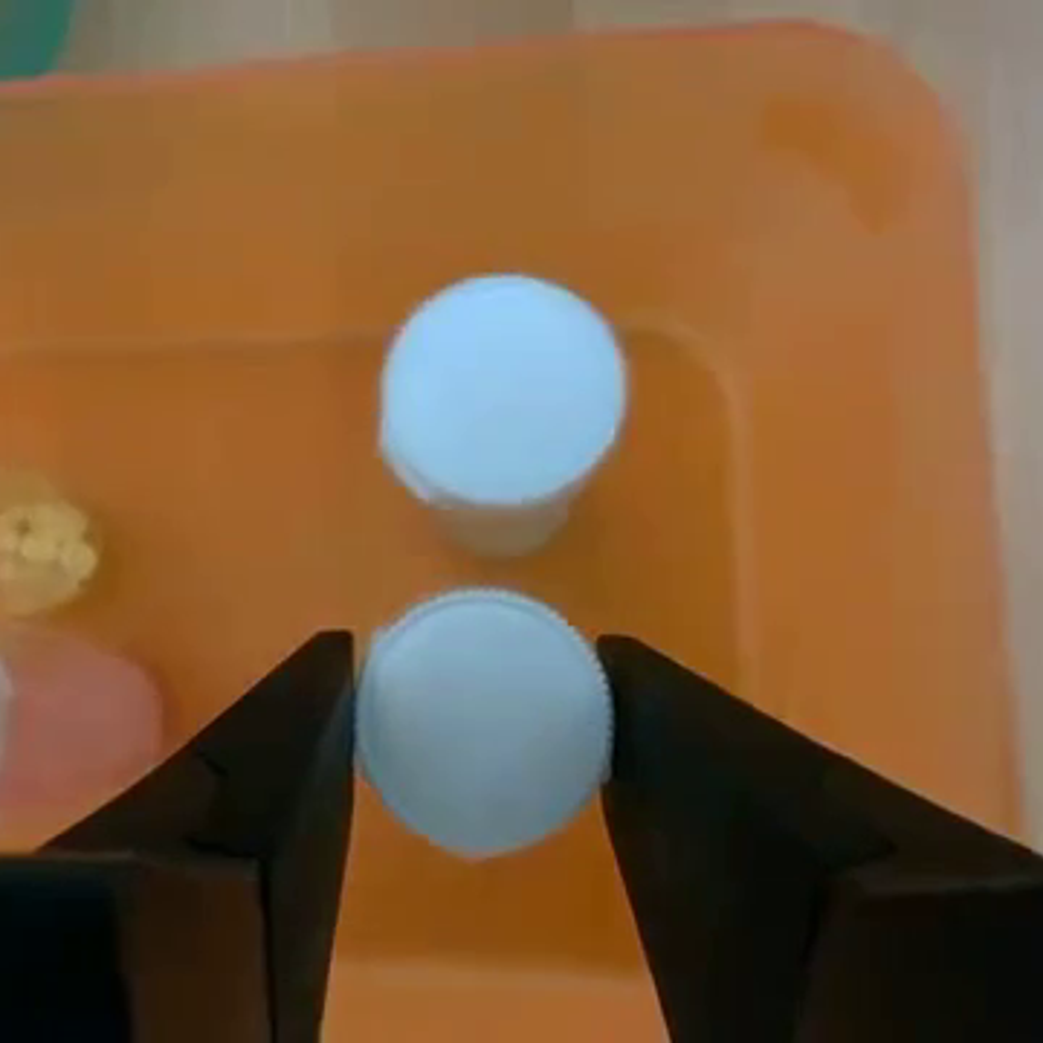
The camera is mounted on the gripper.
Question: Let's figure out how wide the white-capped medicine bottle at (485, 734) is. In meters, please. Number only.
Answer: 0.025

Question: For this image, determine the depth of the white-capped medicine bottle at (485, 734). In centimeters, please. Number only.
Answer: 9.3

